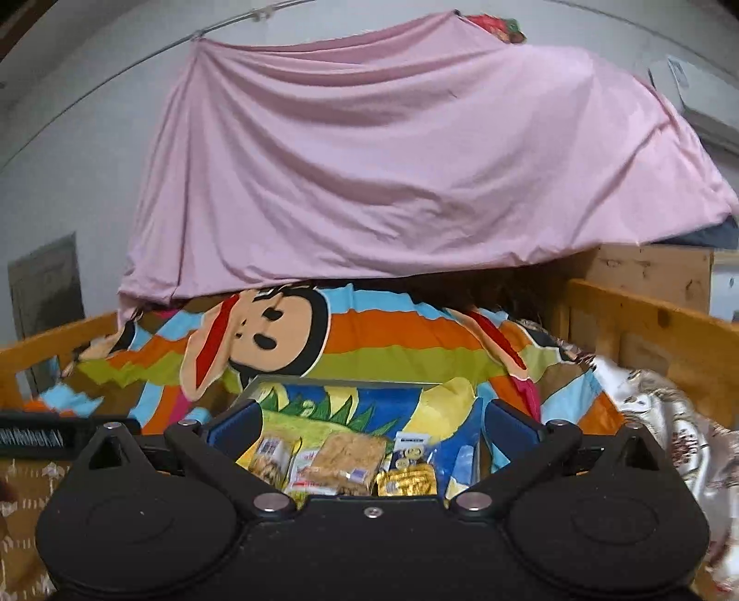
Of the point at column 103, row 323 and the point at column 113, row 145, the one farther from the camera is the point at column 113, row 145.
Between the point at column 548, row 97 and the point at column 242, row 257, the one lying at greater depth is the point at column 242, row 257.
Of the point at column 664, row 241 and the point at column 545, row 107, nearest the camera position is the point at column 664, row 241.
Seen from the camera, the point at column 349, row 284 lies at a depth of 69.2 cm.
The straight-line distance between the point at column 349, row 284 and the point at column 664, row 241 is 62.3 cm.
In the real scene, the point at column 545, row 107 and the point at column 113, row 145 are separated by 154.2 cm, point to point.
